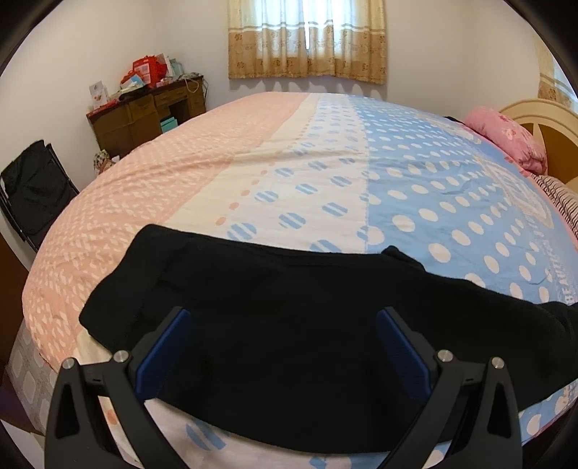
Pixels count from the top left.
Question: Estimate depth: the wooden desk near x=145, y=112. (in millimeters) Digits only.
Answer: 1220

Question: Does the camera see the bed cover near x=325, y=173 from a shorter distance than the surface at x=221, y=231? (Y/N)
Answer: N

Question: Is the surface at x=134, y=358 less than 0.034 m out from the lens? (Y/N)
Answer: N

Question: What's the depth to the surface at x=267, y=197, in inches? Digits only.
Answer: 11

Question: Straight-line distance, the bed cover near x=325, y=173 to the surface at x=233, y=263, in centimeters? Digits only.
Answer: 22

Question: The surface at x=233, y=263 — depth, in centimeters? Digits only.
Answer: 17

